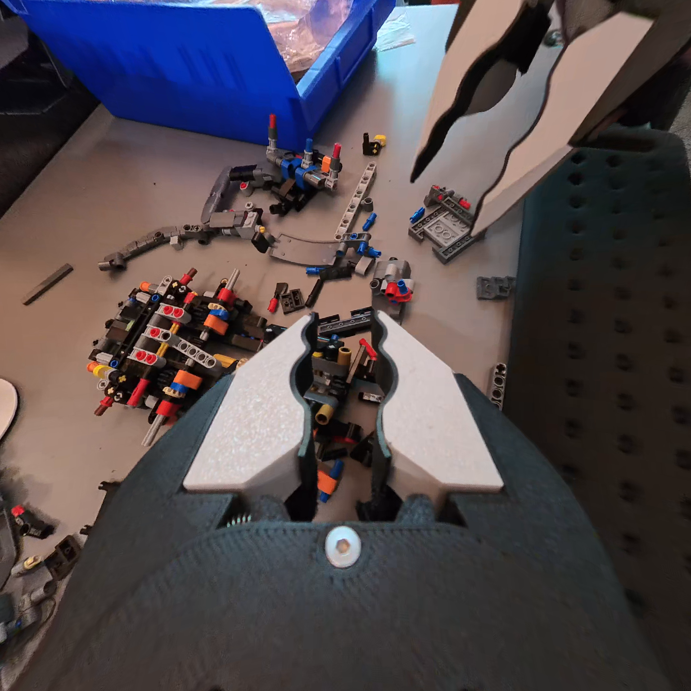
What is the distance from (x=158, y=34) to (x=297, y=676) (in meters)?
0.36

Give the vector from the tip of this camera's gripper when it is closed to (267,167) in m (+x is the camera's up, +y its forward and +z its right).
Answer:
(0.140, 0.102, -0.068)

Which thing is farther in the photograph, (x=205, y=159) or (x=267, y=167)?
(x=205, y=159)

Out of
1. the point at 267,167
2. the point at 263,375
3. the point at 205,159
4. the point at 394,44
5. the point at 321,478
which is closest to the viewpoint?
the point at 263,375

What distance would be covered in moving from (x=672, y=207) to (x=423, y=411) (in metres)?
0.24

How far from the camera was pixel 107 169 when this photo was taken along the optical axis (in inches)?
12.28

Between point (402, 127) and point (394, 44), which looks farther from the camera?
point (394, 44)

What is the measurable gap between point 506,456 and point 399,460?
25 mm

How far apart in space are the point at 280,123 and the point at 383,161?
0.10 m

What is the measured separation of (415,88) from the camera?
0.29m

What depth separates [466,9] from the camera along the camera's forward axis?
0.15 m

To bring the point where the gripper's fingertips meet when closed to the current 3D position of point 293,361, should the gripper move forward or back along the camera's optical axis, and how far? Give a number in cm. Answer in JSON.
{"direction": "back", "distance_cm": 5.2}

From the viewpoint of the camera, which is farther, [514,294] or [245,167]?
[245,167]

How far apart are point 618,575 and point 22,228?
521 millimetres

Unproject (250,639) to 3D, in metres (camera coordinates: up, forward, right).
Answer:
(-0.040, 0.040, -0.013)

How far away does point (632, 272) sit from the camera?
0.17 metres

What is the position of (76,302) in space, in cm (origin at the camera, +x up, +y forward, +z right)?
(3.7, 24.7, -22.9)

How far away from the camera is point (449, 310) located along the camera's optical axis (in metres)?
0.20

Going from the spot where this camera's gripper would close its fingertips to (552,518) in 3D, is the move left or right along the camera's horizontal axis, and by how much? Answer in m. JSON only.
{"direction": "right", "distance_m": 0.040}

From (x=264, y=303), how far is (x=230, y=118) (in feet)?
0.64

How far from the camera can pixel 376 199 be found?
246mm

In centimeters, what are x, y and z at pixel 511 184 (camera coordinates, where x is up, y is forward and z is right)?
(8.8, 15.9, 9.1)

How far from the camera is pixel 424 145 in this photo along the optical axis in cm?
18.6

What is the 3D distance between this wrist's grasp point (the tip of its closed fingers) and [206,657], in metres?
0.13

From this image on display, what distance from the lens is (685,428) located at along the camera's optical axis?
140 mm

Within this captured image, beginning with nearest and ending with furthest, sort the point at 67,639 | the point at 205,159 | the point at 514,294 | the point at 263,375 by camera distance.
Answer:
the point at 67,639, the point at 263,375, the point at 514,294, the point at 205,159

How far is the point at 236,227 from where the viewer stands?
0.24 m
